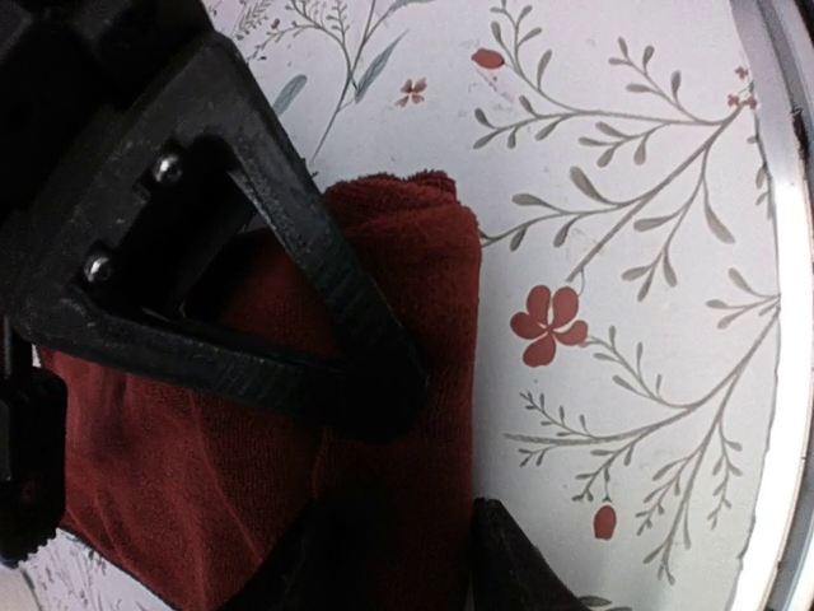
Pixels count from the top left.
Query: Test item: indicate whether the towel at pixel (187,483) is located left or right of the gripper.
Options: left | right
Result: left
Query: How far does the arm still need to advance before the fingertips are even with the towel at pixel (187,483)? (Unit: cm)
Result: 2.4 cm
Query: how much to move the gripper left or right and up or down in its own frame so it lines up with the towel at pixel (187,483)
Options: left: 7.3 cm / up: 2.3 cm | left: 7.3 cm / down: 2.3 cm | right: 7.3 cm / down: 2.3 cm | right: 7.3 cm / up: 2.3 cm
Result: left: 7.3 cm / down: 2.3 cm
